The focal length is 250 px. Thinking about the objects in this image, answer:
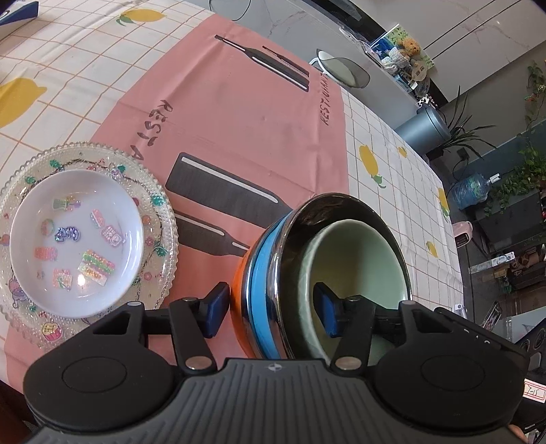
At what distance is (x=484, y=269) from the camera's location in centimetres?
214.4

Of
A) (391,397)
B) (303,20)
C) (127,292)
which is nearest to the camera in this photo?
(391,397)

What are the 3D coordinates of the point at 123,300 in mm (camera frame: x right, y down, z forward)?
(-94, 45, 134)

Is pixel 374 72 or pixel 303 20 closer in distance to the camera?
pixel 303 20

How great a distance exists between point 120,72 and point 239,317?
269mm

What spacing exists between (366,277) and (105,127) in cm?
24.6

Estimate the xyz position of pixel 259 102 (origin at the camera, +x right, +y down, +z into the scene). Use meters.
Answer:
(-0.018, -0.157, 0.291)

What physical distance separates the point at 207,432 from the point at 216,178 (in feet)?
0.680

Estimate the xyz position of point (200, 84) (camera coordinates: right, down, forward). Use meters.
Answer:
(-0.084, -0.165, 0.250)

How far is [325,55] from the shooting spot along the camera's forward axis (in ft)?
3.471

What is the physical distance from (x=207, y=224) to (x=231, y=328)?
8.4 centimetres

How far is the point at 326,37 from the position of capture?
106.3 centimetres

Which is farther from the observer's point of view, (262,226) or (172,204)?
(262,226)

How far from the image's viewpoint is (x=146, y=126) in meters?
0.199

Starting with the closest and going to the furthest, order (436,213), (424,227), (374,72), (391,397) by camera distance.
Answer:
(391,397)
(424,227)
(436,213)
(374,72)

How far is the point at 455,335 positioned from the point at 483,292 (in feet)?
9.411

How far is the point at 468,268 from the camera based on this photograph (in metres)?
1.729

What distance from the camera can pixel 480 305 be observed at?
1744 millimetres

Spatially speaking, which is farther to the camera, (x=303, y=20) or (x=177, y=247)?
(x=303, y=20)

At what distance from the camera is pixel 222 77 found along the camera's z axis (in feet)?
0.897

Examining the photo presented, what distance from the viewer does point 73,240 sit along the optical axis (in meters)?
0.126

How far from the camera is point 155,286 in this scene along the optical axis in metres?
0.150

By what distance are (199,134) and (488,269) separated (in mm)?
3486
